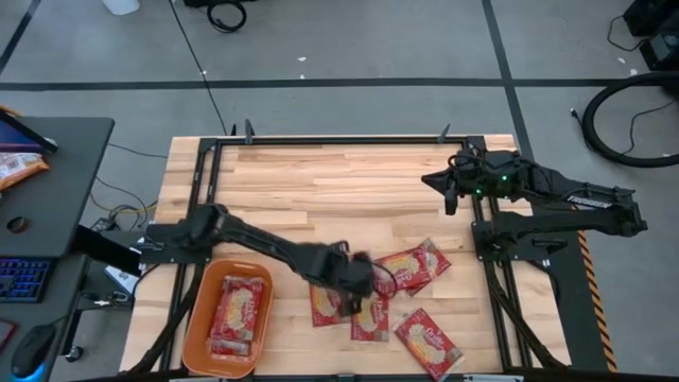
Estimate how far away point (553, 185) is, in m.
0.695
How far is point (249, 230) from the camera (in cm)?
66.3
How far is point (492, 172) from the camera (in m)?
0.679
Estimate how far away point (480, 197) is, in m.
0.771
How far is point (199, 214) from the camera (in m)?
0.693
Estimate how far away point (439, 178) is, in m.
0.799
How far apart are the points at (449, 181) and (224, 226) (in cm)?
50.1
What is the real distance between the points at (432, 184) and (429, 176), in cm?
2.3
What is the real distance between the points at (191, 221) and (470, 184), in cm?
60.5
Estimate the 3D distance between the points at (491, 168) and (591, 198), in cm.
23.0
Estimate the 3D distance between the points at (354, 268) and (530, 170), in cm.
42.9
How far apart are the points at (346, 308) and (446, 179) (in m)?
0.378
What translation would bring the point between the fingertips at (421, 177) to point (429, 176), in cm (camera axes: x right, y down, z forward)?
1.6, -0.2, -0.8
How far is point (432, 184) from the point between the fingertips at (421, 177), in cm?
3.4
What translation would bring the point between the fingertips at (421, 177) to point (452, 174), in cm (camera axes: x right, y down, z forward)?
6.7, -0.6, -3.0
